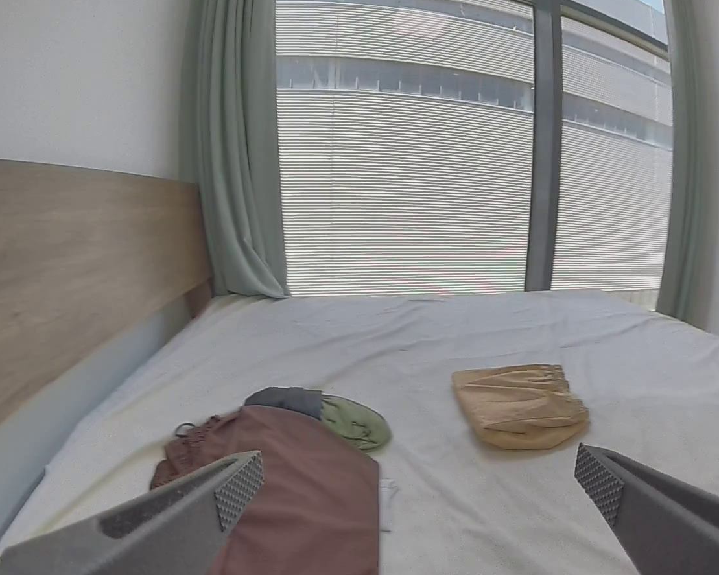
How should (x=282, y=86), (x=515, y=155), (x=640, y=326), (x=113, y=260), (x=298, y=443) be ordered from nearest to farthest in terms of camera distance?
1. (x=298, y=443)
2. (x=113, y=260)
3. (x=640, y=326)
4. (x=282, y=86)
5. (x=515, y=155)

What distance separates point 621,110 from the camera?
146.2cm

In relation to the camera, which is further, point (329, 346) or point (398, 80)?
point (398, 80)

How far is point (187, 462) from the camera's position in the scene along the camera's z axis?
0.43 metres

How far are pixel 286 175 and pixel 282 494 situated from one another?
1328 millimetres

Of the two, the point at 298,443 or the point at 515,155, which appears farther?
the point at 515,155

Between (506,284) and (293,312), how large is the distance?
3.763 ft

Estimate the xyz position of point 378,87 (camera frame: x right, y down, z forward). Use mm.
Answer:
(65, -929, 1426)

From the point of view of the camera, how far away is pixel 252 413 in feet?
1.72

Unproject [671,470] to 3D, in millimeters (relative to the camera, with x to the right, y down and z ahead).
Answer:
(499, 308, 359)

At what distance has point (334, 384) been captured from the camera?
0.73m

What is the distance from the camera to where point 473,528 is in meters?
0.36

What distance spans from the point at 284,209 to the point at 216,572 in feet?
4.49

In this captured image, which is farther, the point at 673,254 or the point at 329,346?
the point at 673,254

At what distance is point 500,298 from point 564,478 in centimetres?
108.9

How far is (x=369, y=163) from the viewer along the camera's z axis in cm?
149.3

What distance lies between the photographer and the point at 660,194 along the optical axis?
1.56m

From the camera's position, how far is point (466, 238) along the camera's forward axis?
64.19 inches

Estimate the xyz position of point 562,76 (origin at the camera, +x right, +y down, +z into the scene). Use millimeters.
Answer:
(1002, -1100, 1342)

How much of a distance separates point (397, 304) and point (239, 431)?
94.7 cm

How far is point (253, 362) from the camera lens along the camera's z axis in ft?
2.70

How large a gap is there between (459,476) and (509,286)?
145.9 cm

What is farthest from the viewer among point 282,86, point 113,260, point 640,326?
point 282,86
